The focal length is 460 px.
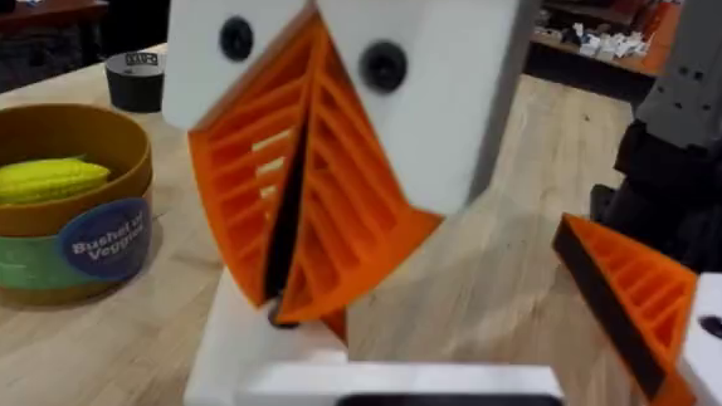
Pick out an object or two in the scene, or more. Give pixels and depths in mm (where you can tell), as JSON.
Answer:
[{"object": "empty white holder", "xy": [229, 351], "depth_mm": 111}, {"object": "bucket", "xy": [48, 199]}, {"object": "black tape roll", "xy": [136, 78], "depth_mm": 541}]

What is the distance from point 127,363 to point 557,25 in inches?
70.37

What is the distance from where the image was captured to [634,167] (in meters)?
0.412

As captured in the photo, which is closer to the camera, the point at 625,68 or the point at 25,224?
the point at 25,224

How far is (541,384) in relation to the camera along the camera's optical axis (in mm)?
86

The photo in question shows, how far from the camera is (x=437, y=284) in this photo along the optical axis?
0.401 meters

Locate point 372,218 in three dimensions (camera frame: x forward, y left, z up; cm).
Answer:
(13.1, -0.3, -0.4)

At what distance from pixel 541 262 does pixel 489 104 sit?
1.255 feet

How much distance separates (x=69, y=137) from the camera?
14.56 inches

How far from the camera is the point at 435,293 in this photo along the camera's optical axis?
0.392 metres

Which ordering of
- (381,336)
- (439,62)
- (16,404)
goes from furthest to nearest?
1. (381,336)
2. (16,404)
3. (439,62)

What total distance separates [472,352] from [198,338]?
0.663 feet

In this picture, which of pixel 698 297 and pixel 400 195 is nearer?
pixel 400 195

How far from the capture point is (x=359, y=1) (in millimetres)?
112

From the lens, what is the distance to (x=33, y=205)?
0.259 meters

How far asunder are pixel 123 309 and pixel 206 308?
5.8cm

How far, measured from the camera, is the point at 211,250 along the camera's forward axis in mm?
392

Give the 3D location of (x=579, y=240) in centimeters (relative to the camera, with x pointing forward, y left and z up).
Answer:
(18.8, -8.8, -1.5)
